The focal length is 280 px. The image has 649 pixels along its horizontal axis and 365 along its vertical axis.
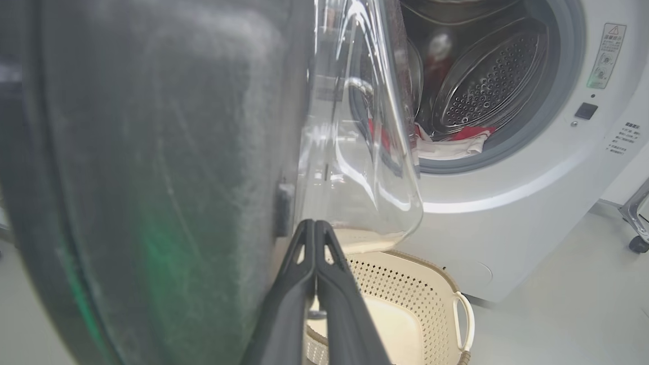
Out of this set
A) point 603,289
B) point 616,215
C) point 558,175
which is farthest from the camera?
point 616,215

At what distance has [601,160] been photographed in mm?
402

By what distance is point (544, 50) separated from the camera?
38.9 cm

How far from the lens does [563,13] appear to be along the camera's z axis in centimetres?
34.7

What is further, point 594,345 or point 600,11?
point 594,345

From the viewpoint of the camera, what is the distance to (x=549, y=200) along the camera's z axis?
0.452 metres

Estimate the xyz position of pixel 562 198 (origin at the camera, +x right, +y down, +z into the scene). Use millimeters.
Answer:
(378, 26, 444)

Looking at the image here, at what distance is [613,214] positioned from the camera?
101.7cm

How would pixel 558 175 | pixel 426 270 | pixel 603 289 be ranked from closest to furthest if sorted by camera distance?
1. pixel 558 175
2. pixel 426 270
3. pixel 603 289

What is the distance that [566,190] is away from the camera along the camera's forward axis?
0.436 metres

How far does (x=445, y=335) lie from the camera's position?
0.466m

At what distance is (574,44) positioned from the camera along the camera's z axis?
357 mm

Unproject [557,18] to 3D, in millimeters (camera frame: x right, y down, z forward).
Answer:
(294, -208, 357)

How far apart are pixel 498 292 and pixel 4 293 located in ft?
3.271

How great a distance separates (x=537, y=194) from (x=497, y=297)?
27.0 centimetres

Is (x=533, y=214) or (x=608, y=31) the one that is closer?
(x=608, y=31)

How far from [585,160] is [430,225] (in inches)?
9.69

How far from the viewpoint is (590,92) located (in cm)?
37.7

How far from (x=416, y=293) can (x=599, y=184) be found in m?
0.348

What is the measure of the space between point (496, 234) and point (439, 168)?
16.9 cm

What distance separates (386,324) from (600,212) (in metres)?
1.052

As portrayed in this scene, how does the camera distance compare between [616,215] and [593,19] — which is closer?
[593,19]

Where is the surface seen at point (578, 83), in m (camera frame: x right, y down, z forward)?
(0.339, -0.133, 0.376)
